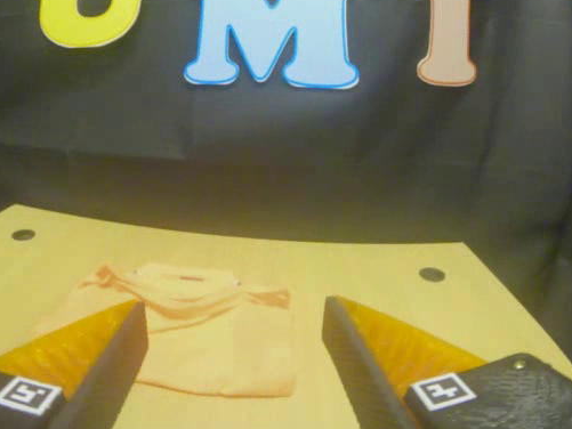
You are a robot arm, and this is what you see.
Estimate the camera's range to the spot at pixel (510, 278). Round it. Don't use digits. Eighty centimetres
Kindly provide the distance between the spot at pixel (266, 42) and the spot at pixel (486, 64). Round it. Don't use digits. Forty-eight centimetres
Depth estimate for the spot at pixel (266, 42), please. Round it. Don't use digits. Sixty-four centimetres
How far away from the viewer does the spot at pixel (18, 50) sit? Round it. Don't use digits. Sixty-one centimetres
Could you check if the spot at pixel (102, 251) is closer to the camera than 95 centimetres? Yes
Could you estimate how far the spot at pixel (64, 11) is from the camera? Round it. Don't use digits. Fifty-nine centimetres
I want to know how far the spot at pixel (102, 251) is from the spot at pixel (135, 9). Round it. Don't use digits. Fifty-eight centimetres
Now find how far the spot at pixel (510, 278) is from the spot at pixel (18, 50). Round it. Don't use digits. One hundred thirty-eight centimetres
